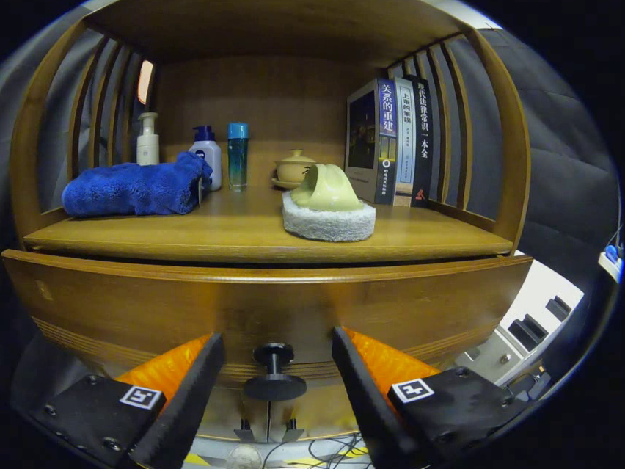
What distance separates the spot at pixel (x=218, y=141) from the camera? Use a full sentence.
Looking through the camera, the spot at pixel (x=218, y=141) is about 44.6 cm away.
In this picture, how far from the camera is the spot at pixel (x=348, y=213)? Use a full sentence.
Measured from the camera, the spot at pixel (x=348, y=213) is 17.8 cm away.
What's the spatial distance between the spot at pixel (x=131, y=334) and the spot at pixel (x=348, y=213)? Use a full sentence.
The actual distance between the spot at pixel (x=131, y=334) and the spot at pixel (x=348, y=213) is close to 19.1 cm.
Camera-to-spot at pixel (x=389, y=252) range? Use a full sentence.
From the lens, the spot at pixel (x=389, y=252) is about 17.9 cm away.
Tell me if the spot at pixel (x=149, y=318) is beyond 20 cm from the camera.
No
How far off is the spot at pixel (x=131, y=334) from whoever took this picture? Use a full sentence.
From the lens, the spot at pixel (x=131, y=334) is about 11.9 cm away.
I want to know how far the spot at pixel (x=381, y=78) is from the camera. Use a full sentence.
From the look of it, the spot at pixel (x=381, y=78) is 30.9 cm from the camera.
